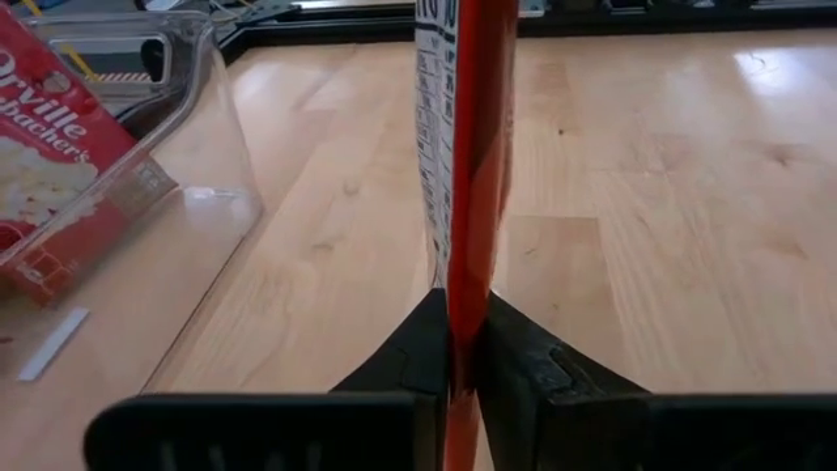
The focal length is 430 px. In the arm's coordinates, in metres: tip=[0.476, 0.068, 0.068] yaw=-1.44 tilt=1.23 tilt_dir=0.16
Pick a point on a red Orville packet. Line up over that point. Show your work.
Red Orville packet: at (66, 139)
Where the gripper would land: (467, 438)
Offset right in the image ≈ -0.200 m
Offset up in the image ≈ 0.133 m
Image right, in the arm's axes = (cos(yaw), sin(yaw)) = (cos(-1.44), sin(-1.44)) = (0.130, -0.991)
Image up, in the arm's axes = (-sin(yaw), cos(yaw)) = (0.991, 0.130)
Move = offset right · image right + offset up · image up = -0.200 · (0.130, -0.991) + 0.133 · (0.991, 0.130) = (0.106, 0.215) m
New position = tip + move = (0.476, 0.068) + (0.106, 0.215) = (0.582, 0.283) m
Length of the move = √(0.106² + 0.215²) = 0.240 m
Already lined up (within 0.02 m)? 0.240 ≥ 0.02, so no
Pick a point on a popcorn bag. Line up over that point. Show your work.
Popcorn bag: at (468, 124)
Where the gripper would land: (467, 438)
Offset right in the image ≈ 0.002 m
Offset up in the image ≈ -0.014 m (measured in the arm's xy plane; from this camera angle, the point appears above the landing spot)
Image right, in the arm's axes = (cos(yaw), sin(yaw)) = (cos(-1.44), sin(-1.44)) = (0.130, -0.991)
Image up, in the arm's axes = (-sin(yaw), cos(yaw)) = (0.991, 0.130)
Move = offset right · image right + offset up · image up = 0.002 · (0.130, -0.991) + (-0.014) · (0.991, 0.130) = (-0.014, -0.004) m
New position = tip + move = (0.476, 0.068) + (-0.014, -0.004) = (0.462, 0.064) m
Length of the move = √((-0.014)² + (-0.004)²) = 0.015 m
Already lined up (within 0.02 m)? 0.015 < 0.02, so yes
